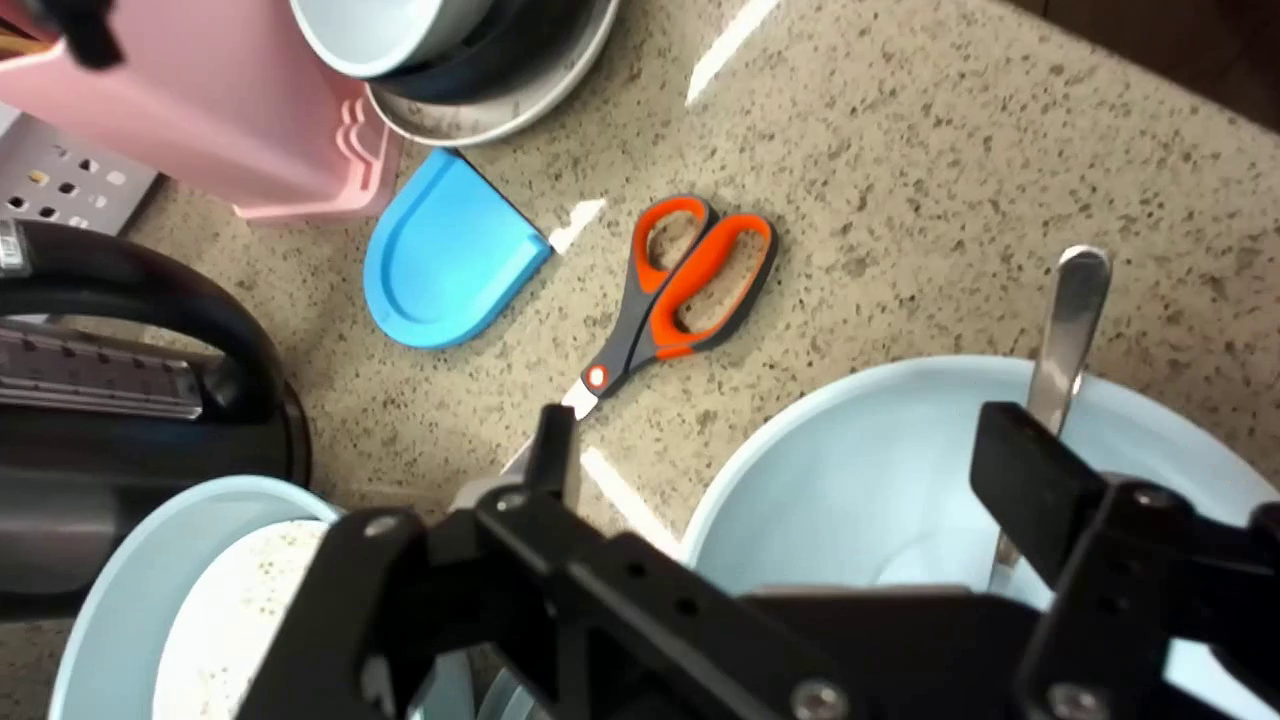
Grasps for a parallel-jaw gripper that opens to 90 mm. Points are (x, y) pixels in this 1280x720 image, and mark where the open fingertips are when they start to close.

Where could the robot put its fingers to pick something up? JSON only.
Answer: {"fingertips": [[610, 290], [756, 347]]}

